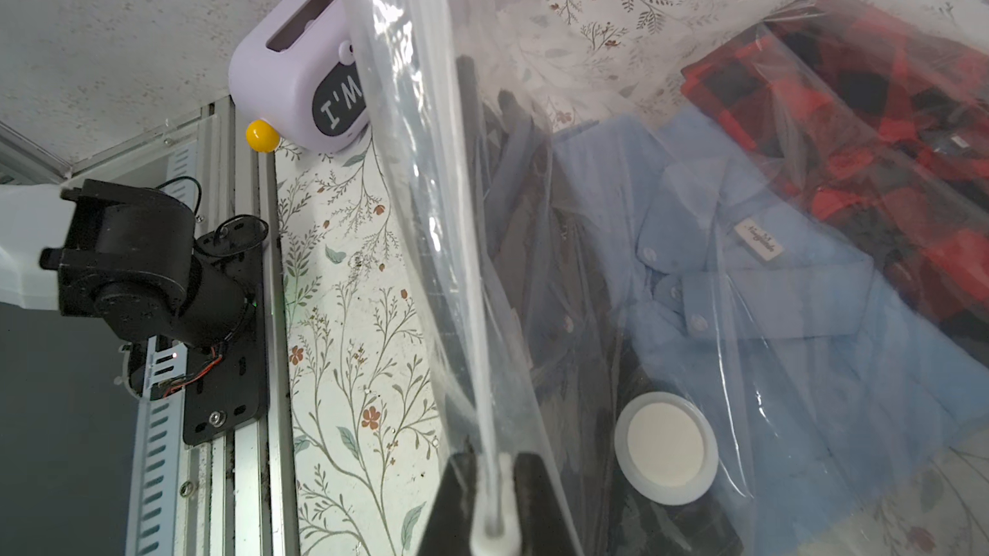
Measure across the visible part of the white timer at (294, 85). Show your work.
Physical size: about 14.6 cm
Opposite edges: (277, 4), (308, 148)
Apparent size = sqrt((308 - 277)^2 + (148 - 4)^2) = 147 px
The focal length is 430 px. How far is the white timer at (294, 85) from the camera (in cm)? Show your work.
Depth = focal length * physical size / apparent size = 430 * 14.6 / 147 = 42.7 cm
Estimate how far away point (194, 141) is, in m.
0.55
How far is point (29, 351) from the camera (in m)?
0.45
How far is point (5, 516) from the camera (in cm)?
36.7
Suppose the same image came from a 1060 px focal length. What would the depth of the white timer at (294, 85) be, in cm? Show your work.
Depth = focal length * physical size / apparent size = 1060 * 14.6 / 147 = 105.3 cm
